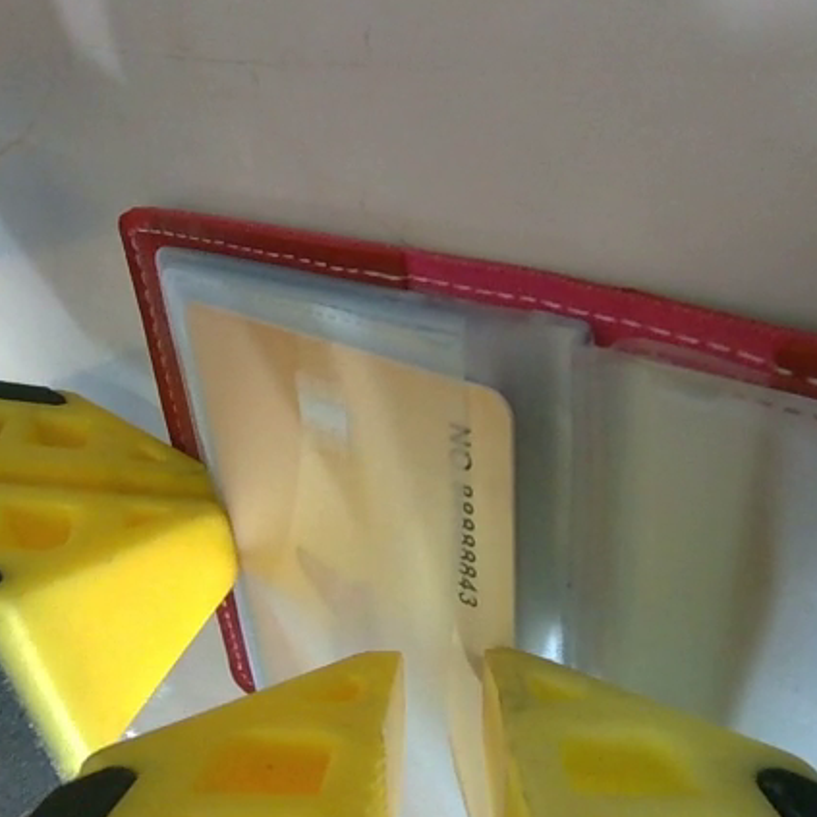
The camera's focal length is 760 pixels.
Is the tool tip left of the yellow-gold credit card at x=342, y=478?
no
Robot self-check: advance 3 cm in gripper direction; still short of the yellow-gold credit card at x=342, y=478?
no
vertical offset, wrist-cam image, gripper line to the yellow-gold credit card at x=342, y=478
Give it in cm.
2.1 up
